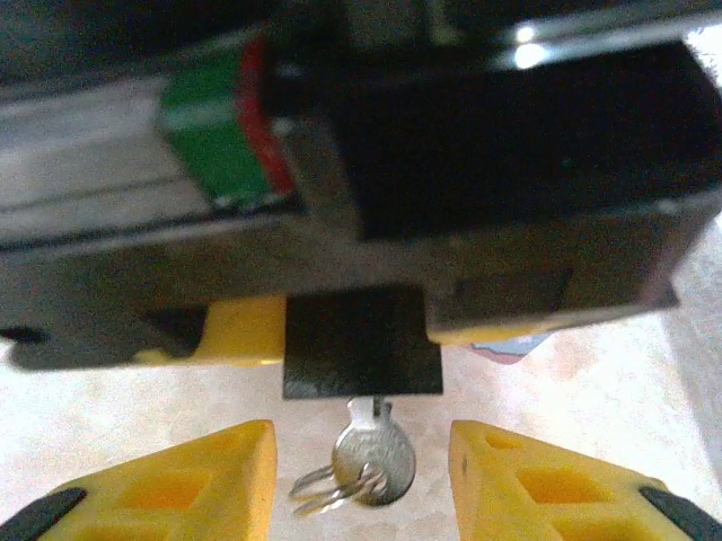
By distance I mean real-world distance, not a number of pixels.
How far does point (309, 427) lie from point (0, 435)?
0.291ft

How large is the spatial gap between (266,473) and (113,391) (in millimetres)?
73

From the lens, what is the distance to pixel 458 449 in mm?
88

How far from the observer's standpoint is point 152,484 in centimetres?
6.9

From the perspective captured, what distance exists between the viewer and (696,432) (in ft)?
1.00

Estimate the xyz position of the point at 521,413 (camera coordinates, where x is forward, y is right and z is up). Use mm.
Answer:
(220, 80, -69)

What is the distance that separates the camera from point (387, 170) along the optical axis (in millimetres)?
36

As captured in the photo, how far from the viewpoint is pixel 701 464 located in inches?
11.36

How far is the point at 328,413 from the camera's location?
16.6cm

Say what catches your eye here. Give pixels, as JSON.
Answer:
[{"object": "key", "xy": [373, 458]}, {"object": "padlock", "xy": [361, 358]}]

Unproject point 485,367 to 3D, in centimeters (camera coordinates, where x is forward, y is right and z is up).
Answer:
(22.0, 6.2, -4.6)

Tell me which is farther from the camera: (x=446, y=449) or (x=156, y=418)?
(x=446, y=449)

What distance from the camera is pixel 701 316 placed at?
0.39 metres

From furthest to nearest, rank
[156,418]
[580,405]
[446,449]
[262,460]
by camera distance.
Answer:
1. [580,405]
2. [446,449]
3. [156,418]
4. [262,460]

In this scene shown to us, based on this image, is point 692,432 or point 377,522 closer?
point 377,522

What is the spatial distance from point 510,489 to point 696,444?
1.055 feet

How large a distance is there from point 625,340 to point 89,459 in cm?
31.5

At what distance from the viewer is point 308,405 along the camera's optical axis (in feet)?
0.53
